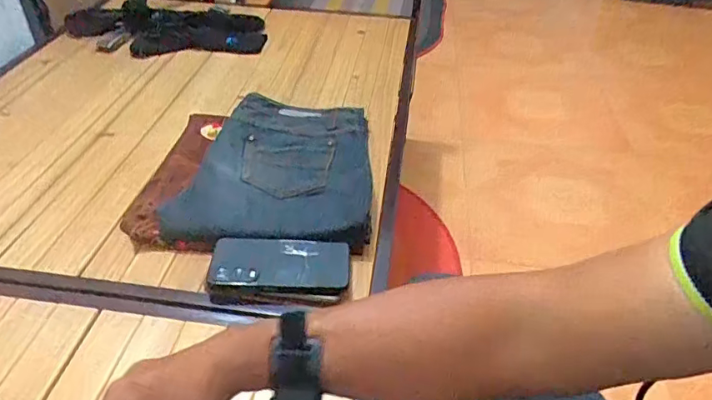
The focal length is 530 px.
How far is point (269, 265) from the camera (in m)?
0.62
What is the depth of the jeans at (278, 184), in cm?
76.4
